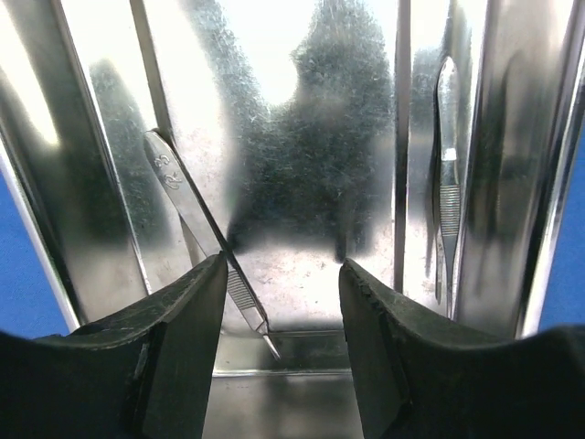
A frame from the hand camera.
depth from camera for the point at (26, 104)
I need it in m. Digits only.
0.109
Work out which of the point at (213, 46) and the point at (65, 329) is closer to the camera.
point at (213, 46)
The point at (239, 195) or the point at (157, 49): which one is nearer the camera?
point at (157, 49)
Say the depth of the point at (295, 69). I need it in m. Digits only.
0.126
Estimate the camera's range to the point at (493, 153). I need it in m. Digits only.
0.122
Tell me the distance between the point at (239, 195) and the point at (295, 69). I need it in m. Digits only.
0.053
